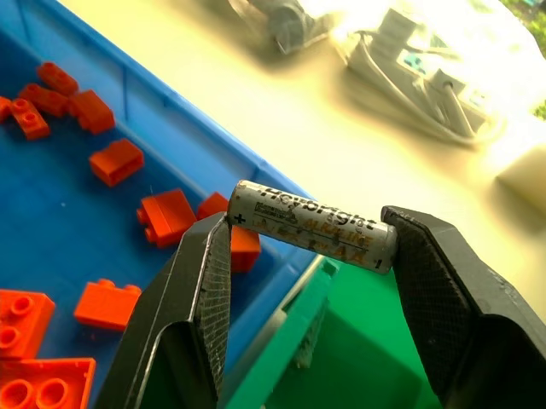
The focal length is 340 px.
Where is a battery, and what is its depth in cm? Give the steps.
Location: (302, 221)
Edges: (230, 199), (395, 252)
Size in pixels = sqrt((395 - 230)**2 + (252 - 199)**2) = 173 px
Physical size ~ 4.7 cm
Depth = focal length * physical size / size in pixels = 340 * 4.7 / 173 = 9.2 cm
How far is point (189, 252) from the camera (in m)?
0.074
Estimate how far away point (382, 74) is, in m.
0.379
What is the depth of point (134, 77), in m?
0.223
